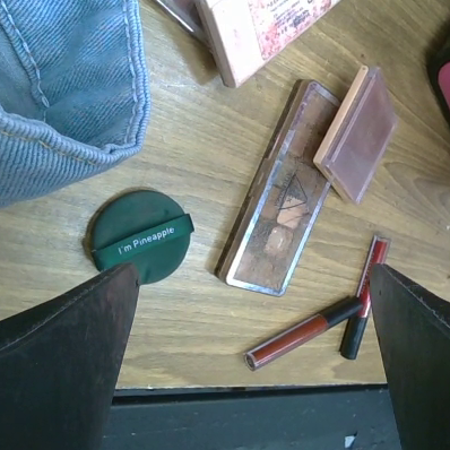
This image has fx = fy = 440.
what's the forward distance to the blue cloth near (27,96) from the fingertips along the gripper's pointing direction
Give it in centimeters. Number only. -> 4.3
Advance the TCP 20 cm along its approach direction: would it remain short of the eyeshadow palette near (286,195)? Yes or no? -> No
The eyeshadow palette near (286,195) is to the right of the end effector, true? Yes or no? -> Yes
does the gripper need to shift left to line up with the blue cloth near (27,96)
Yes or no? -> Yes
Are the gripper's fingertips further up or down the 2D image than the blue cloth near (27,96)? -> Down
